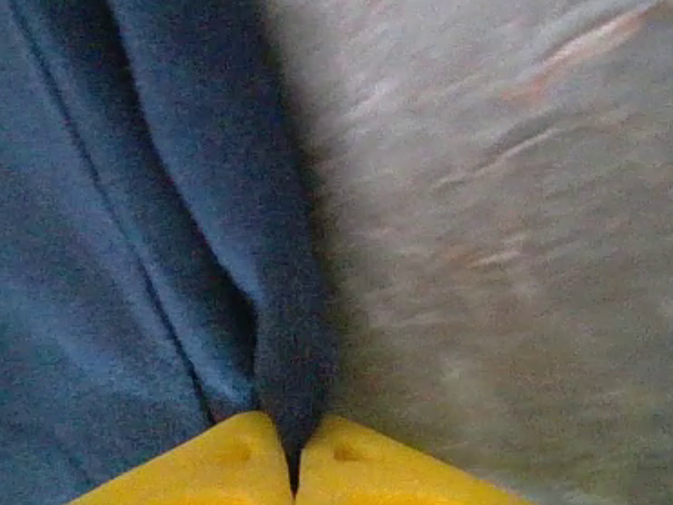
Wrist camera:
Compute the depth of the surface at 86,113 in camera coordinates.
Approximately 3.3 in.
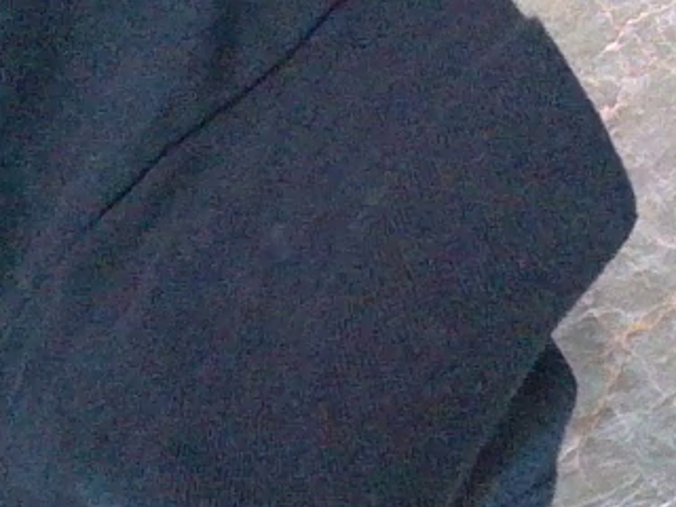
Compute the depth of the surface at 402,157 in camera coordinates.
Approximately 7.3 in.
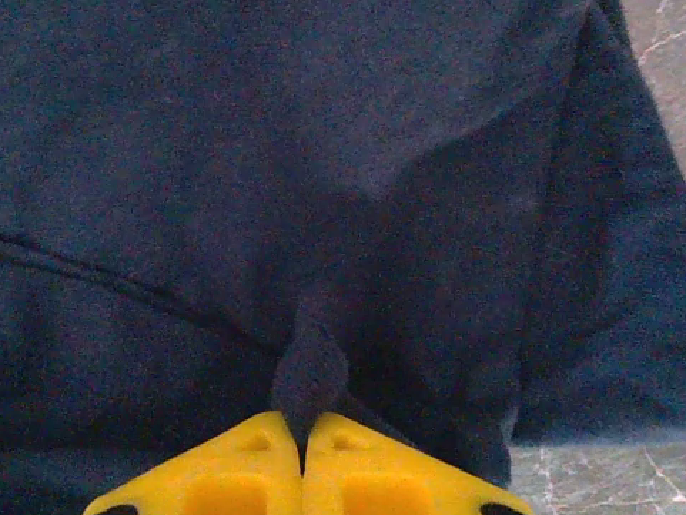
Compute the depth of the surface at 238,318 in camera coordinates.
Approximately 5.5 in.
